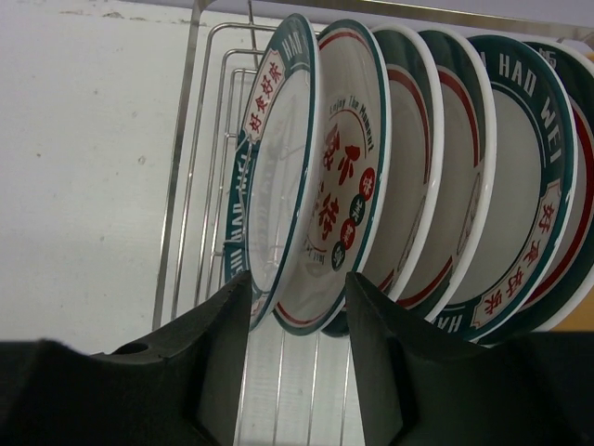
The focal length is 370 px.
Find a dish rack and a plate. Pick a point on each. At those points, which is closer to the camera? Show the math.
Dish rack: pixel (298, 400), depth ≈ 33.5 cm
Plate: pixel (535, 176), depth ≈ 18.4 cm
Compare the depths: 18.4 < 33.5
Closer: plate
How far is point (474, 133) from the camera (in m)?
0.170
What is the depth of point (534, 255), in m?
0.173
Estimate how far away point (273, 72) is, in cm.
26.5
